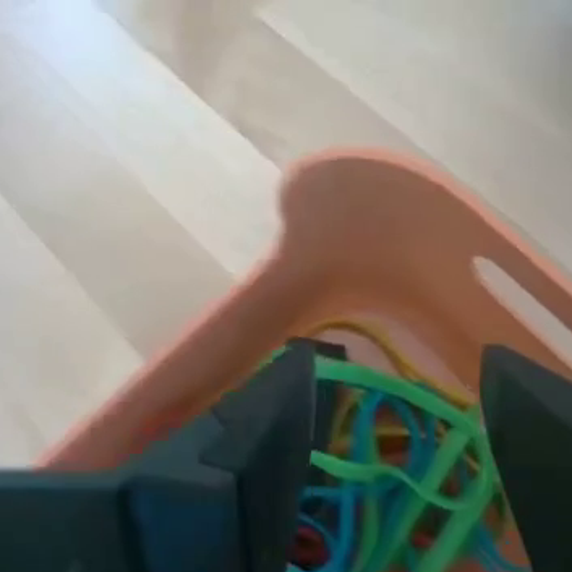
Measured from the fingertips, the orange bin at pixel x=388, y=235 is 6.1 cm away.
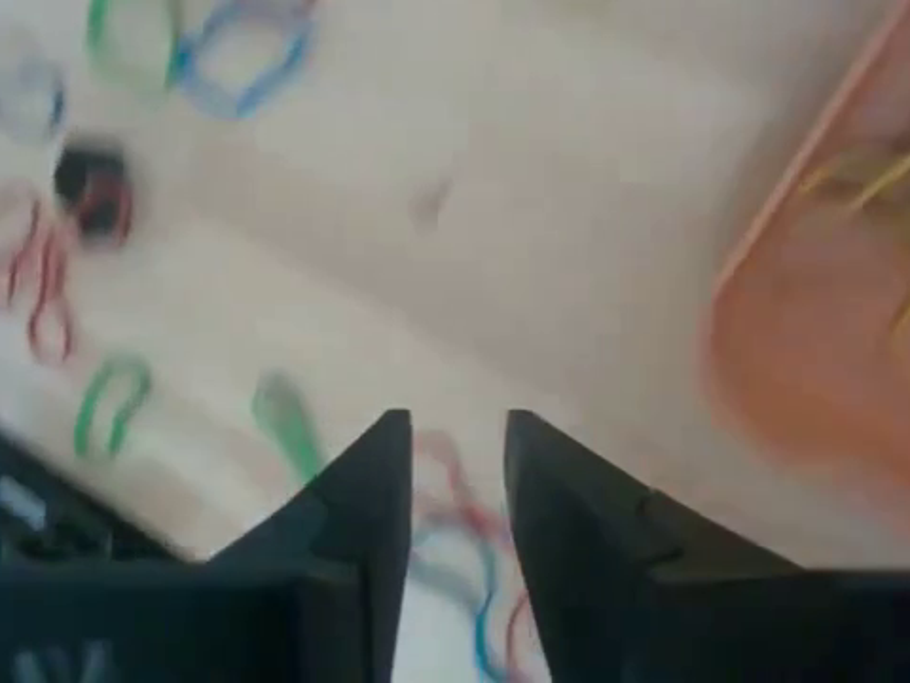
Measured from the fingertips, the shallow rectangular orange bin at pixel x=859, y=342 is 19.1 cm away.
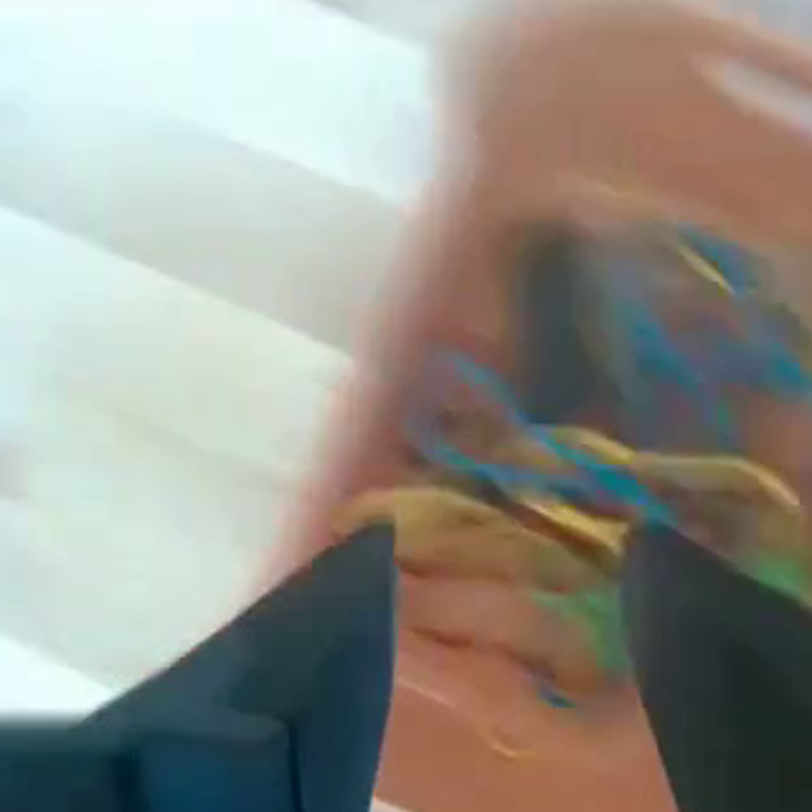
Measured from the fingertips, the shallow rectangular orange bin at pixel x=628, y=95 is 14.1 cm away.
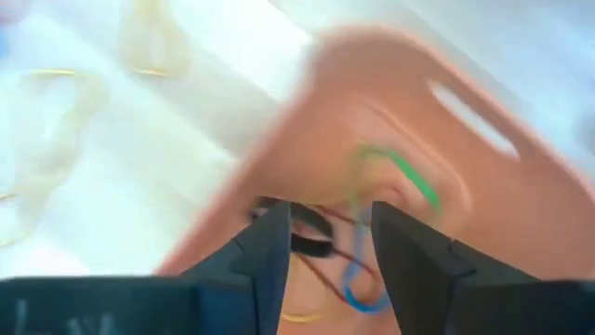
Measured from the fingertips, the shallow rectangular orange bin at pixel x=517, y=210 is 15.0 cm away.
